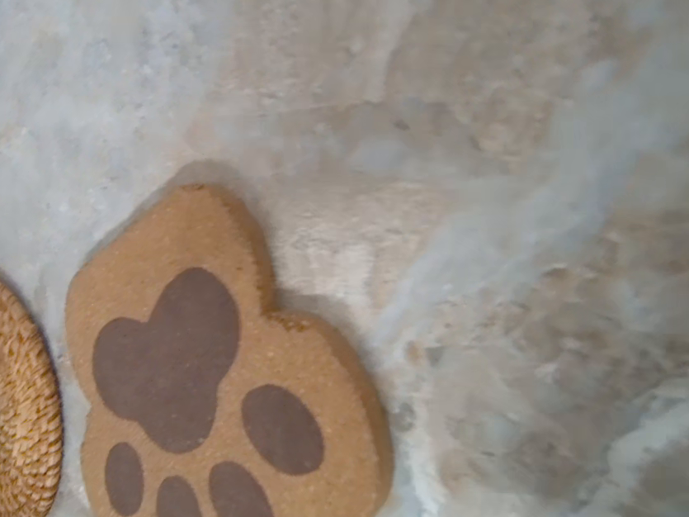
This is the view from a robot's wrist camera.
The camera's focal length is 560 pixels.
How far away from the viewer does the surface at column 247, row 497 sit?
14.2 cm.
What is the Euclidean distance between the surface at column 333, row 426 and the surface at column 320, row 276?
3.2 cm.
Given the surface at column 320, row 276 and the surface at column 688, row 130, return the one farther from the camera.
The surface at column 320, row 276.
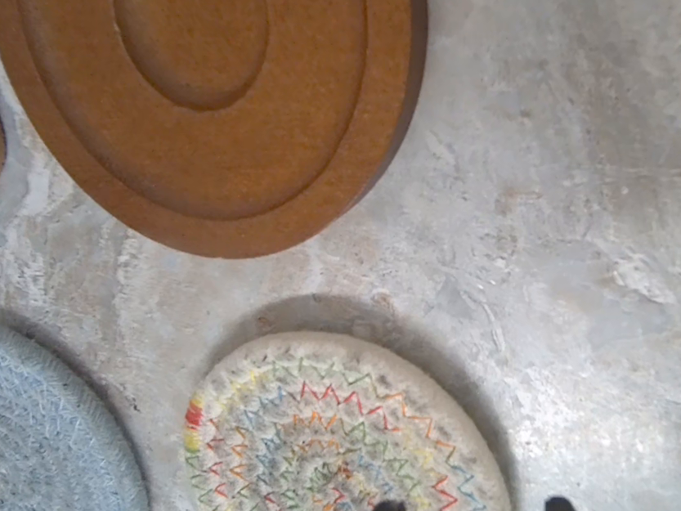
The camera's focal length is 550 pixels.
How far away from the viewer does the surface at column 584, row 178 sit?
11.4 cm.
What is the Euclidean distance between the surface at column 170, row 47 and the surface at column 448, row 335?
9.5 cm.
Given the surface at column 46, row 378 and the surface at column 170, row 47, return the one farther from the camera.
The surface at column 46, row 378.
